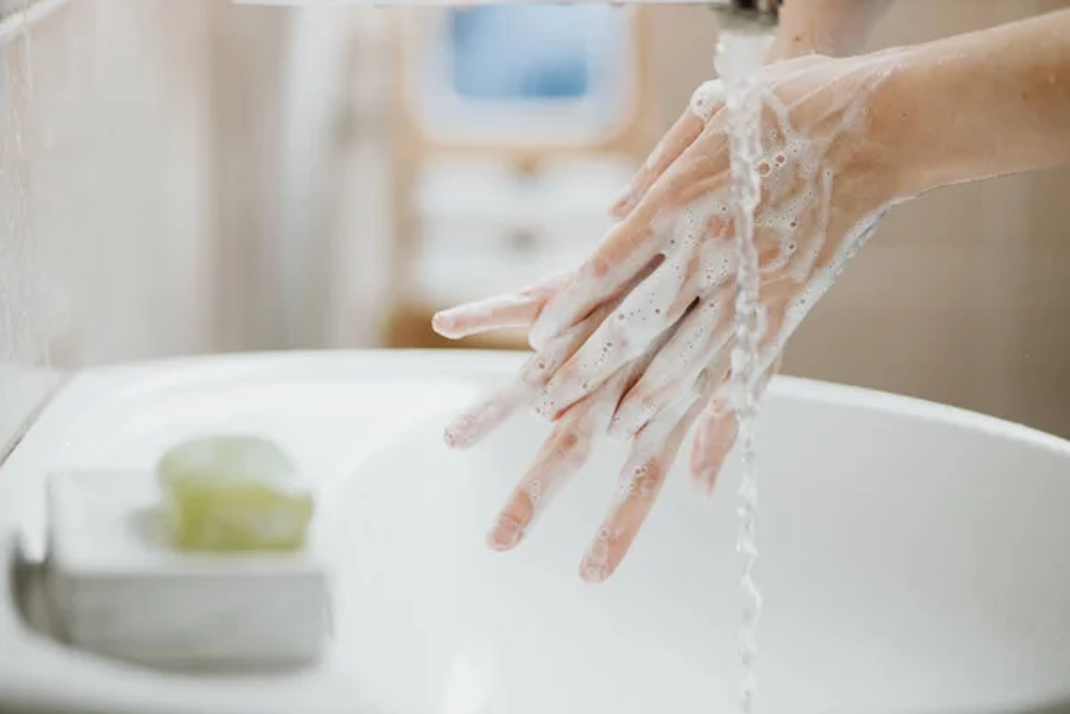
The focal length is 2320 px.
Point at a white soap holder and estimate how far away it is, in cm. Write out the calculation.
Position in the image: (173, 586)
Edges: (49, 536), (323, 643)
Apparent size = sqrt((323 - 49)^2 + (643 - 536)^2) = 294 px
Real size ≈ 10.8 cm
Depth = focal length * real size / apparent size = 2320 * 10.8 / 294 = 85.2 cm
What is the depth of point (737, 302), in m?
1.060
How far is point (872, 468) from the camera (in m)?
1.190
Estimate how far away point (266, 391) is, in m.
1.226
